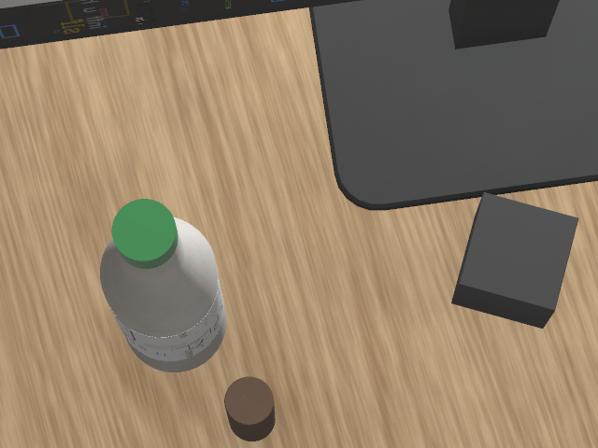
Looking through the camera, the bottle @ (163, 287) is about 0.945 metres away.
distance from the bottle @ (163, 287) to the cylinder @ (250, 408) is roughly 0.121 metres
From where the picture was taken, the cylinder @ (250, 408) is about 1.036 metres away.
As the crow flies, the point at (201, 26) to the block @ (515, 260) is 0.246 metres.
